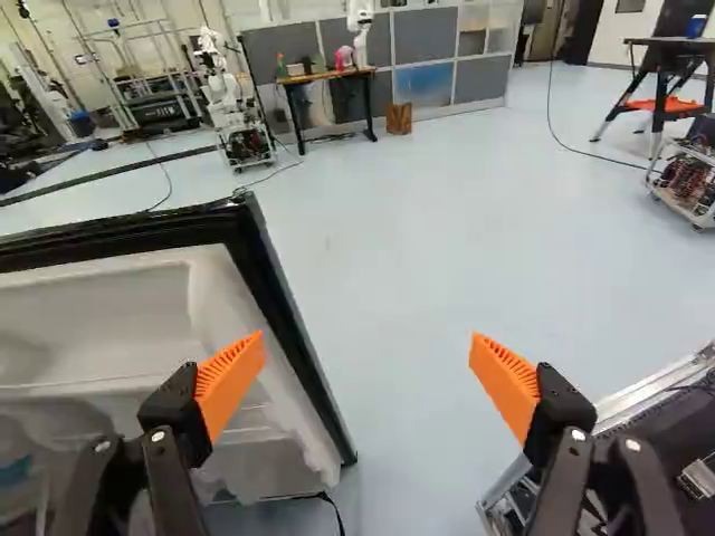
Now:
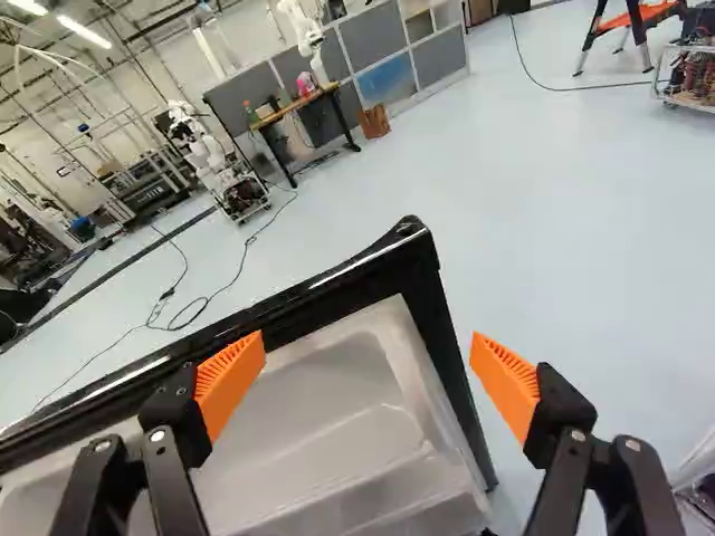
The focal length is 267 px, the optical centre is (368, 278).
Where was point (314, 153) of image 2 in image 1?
[332, 128]
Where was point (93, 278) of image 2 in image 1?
[75, 175]
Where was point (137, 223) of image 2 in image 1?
[138, 136]
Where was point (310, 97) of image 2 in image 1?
[343, 72]
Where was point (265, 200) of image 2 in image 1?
[268, 156]
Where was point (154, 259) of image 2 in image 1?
[141, 177]
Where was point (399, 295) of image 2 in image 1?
[221, 244]
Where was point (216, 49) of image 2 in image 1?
out of view
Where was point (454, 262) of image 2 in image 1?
[409, 271]
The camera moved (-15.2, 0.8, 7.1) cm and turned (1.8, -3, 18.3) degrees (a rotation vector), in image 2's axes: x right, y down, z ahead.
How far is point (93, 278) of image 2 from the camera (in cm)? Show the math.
In image 1: (75, 175)
Lens distortion: too large to triangulate
Depth by eye ≈ 344.5 cm
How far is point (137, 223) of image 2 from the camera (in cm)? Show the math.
In image 1: (138, 136)
Lens distortion: small
With the camera's turn undone = (138, 136) rotated by (-1.8, 3, -18.3) degrees = (134, 225)
Parallax in x = 134 - 137 = -3 px, too small to triangulate
Depth by eye ≈ 459.6 cm
